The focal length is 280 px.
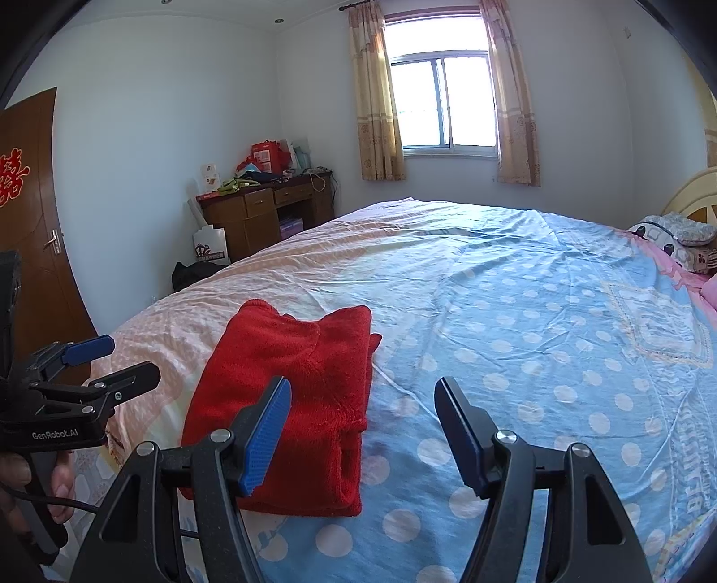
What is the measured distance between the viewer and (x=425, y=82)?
1.71 m

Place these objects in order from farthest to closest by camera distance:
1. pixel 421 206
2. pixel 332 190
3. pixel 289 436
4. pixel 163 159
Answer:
pixel 332 190 > pixel 163 159 > pixel 421 206 > pixel 289 436

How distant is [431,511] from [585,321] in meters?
0.37

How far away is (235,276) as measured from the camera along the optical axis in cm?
59.7

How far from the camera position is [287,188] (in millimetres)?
1971

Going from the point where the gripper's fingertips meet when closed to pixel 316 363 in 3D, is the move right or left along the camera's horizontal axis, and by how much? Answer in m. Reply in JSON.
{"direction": "left", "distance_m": 0.041}

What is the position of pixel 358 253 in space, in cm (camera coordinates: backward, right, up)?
(-67.1, -0.6, 13.7)

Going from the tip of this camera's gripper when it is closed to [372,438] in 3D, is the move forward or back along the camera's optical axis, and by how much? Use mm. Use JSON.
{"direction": "forward", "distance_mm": 93}

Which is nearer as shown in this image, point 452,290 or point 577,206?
point 452,290

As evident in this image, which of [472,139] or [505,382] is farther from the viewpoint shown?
[472,139]

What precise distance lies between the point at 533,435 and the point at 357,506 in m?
0.16

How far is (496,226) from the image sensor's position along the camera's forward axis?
857mm

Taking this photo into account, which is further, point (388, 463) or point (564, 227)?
point (564, 227)

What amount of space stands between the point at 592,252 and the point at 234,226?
79.57 inches

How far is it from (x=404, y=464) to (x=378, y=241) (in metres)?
0.63

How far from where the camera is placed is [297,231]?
222.8 cm

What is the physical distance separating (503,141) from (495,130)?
6.71 inches

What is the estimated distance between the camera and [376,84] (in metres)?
1.74

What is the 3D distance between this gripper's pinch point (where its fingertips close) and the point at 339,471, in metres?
0.07

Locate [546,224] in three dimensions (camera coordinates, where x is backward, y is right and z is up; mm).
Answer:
(-900, 757, 343)

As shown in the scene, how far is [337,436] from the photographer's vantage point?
0.557 ft

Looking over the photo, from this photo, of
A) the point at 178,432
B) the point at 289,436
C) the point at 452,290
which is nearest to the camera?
the point at 289,436

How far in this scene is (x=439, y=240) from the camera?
28.72 inches

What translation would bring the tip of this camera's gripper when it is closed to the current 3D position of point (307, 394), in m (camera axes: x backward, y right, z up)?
(-0.083, -0.044, -0.032)

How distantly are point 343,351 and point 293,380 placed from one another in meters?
0.05

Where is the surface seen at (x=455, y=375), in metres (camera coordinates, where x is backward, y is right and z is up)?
(-0.278, 0.102, -0.071)

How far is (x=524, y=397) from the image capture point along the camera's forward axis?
23.2cm
